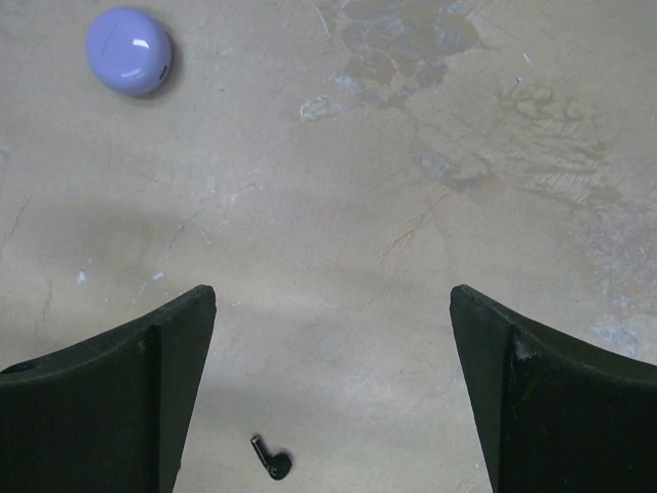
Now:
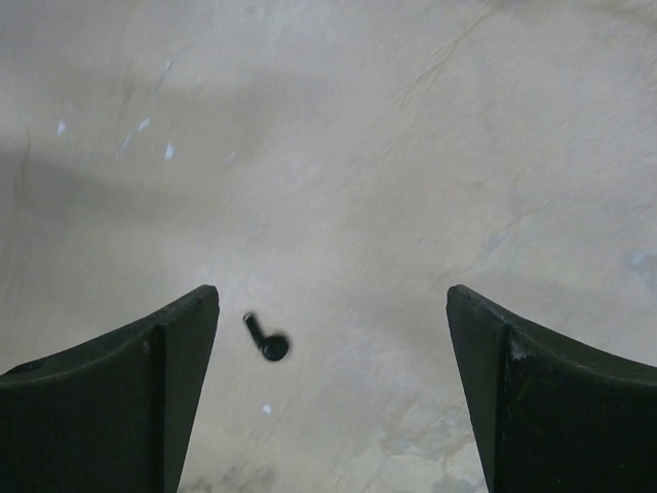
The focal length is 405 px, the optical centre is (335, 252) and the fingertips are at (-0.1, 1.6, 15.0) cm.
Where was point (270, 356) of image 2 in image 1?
[276, 475]
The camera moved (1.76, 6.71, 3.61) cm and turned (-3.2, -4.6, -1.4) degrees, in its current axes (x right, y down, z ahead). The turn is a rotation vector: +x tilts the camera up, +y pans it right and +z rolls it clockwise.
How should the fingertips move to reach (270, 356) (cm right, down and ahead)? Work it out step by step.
In image 1: (276, 475)
Lens distortion: small
With the camera's turn undone = (276, 475) rotated by (3.2, 4.6, 1.4) degrees = (305, 444)
Shift in y = 444 - 356 = 88 px
Pixels from centre = 444 - 252 = 192 px
Depth = (focal length * move down - pixels from centre * move ahead) / shift = (405 * 6.71 - 192 * 3.61) / 88 = (2717.55 - 693.12) / 88 = 2024.43 / 88 = 23.0 cm
Right of the camera = (x - centre x) * depth / focal length = (270 - 335) * 23.0 / 405 = -3.7 cm
Down from the camera = (y - centre y) * depth / focal length = (356 - 252) * 23.0 / 405 = 5.9 cm
Offset = (right, down, depth) - fingertips = (-3.7, 5.9, 23.0) - (-0.1, 1.6, 15.0) = (-3.6, 4.3, 8.0) cm
Would the fingertips close on that exact spot? no
